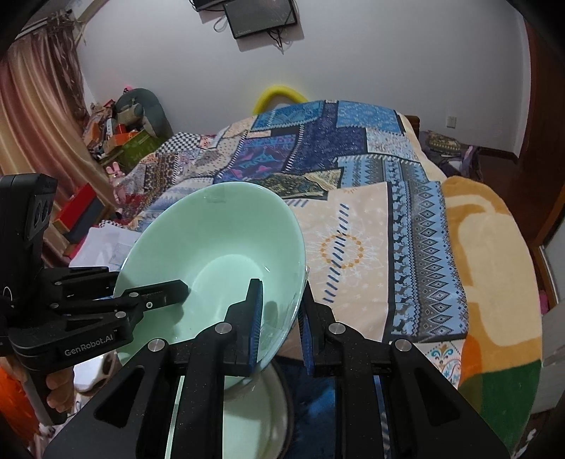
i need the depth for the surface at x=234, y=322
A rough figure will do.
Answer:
approximately 8 centimeters
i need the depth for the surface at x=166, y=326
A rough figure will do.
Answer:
approximately 13 centimeters
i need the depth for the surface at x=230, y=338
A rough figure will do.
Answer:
approximately 7 centimeters
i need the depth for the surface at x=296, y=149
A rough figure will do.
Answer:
approximately 55 centimeters
